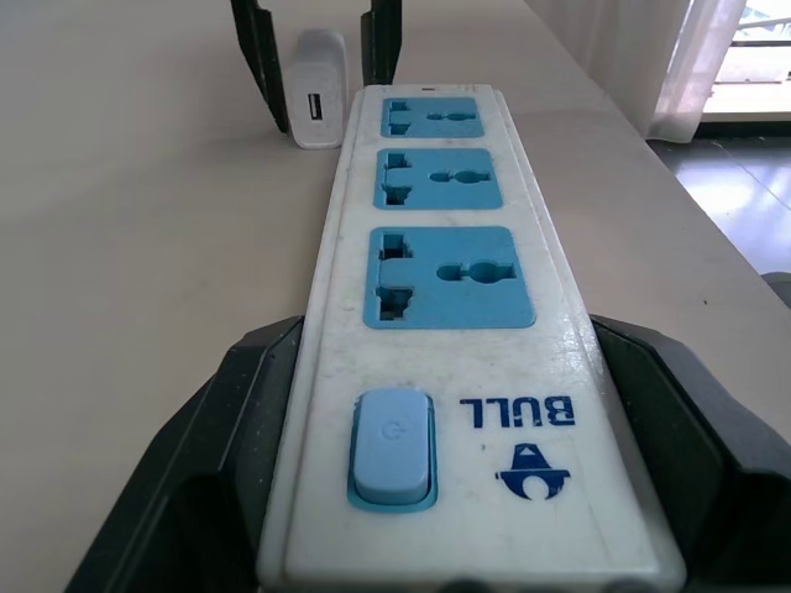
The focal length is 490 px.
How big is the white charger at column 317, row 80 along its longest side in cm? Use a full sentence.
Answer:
The estimate for the length of the white charger at column 317, row 80 is 5 cm.
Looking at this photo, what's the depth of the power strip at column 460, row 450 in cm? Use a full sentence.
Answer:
Judging by eye, the power strip at column 460, row 450 is 7 cm from the camera.
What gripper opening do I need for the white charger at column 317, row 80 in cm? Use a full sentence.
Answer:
The breadth of the white charger at column 317, row 80 is about 2 cm.
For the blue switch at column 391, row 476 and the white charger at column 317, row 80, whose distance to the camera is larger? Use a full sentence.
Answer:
Ranking the blue switch at column 391, row 476 and the white charger at column 317, row 80 by depth, the farther comes out as the white charger.
